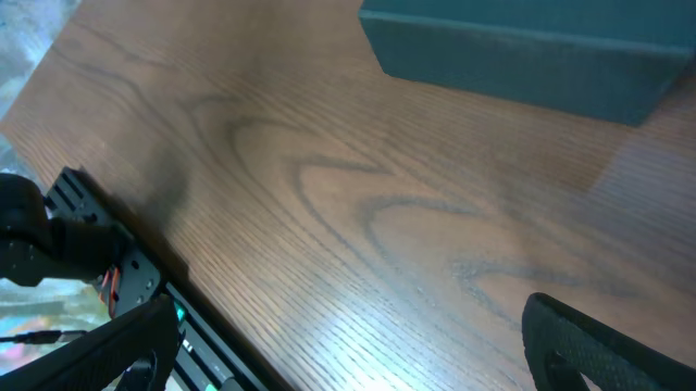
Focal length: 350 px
farther from lens, pixel 325,338 or pixel 463,342: pixel 325,338
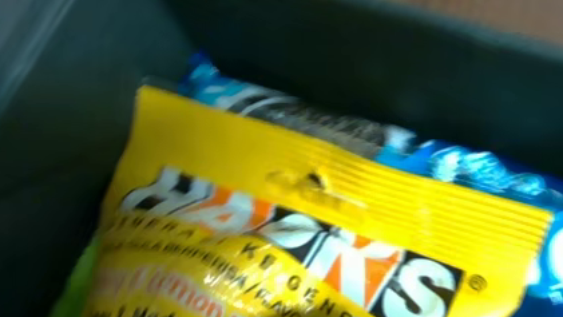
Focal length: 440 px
farther from lens, pixel 518,119 or pixel 250,103: pixel 250,103
